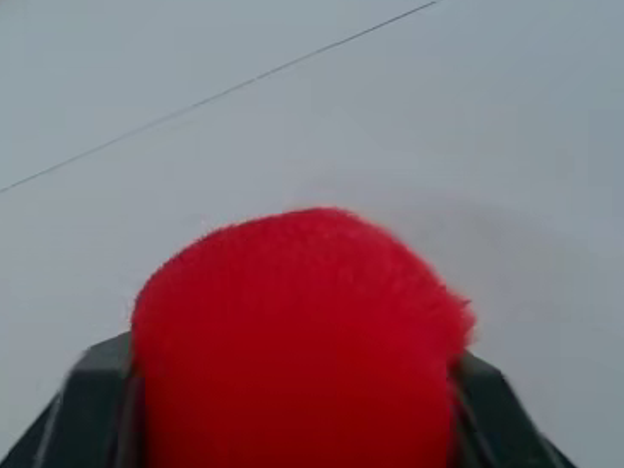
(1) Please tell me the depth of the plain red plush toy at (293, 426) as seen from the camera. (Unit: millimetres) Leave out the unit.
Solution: 67
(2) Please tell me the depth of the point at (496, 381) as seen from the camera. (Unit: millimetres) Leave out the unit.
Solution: 76
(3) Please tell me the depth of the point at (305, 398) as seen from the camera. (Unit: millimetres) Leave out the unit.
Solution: 68
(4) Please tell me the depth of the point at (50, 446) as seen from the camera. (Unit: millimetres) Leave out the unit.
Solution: 59
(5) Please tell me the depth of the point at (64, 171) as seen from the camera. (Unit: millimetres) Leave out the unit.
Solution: 194
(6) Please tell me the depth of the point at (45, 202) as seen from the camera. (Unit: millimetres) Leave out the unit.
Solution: 188
